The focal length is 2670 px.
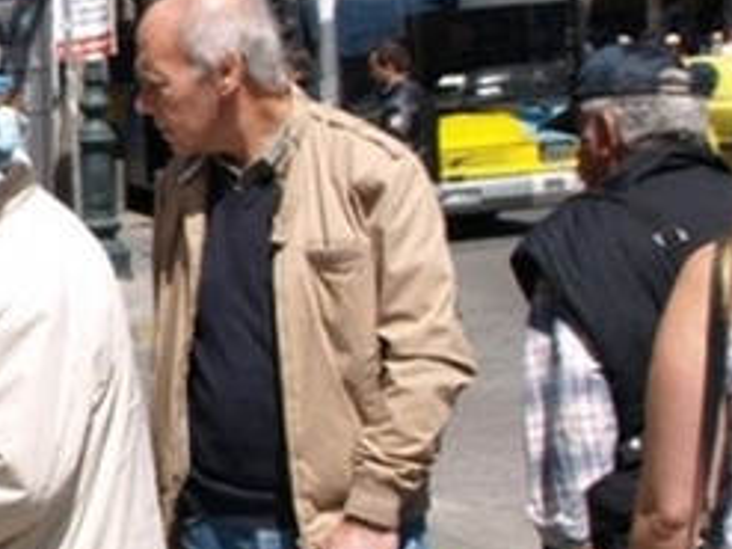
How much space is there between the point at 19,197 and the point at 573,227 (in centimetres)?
107

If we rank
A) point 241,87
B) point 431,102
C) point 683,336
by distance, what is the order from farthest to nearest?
1. point 431,102
2. point 241,87
3. point 683,336

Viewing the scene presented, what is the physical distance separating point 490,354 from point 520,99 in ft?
26.4

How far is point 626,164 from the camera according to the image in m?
4.88

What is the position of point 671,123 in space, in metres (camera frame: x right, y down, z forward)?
(0.56, -0.28, 4.92)

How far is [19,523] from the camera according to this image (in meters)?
4.00

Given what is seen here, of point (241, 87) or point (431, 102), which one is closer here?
point (241, 87)

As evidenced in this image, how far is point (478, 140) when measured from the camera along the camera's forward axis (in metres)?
24.4

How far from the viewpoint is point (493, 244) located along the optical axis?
80.4 ft

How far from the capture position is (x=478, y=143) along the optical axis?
24387 millimetres

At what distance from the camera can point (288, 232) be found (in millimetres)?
4426

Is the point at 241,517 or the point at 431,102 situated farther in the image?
the point at 431,102

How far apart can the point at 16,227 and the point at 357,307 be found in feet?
1.97

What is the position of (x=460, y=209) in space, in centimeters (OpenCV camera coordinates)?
(86, -59, 2450)

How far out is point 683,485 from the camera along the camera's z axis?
3.43m

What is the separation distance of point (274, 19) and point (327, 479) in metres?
0.78

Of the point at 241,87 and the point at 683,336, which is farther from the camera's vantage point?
the point at 241,87

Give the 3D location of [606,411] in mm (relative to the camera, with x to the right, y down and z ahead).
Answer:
(415, 237, 4658)

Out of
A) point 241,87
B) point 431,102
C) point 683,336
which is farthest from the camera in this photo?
point 431,102

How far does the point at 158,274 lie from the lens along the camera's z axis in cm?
471

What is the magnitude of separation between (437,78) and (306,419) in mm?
20092

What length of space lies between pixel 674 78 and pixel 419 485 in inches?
41.1

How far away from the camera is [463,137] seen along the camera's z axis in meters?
24.3
